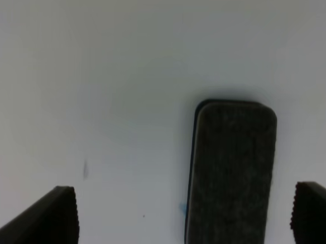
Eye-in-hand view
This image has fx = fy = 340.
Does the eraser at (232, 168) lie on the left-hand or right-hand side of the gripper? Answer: right
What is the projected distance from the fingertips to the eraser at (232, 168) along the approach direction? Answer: 7.9 centimetres
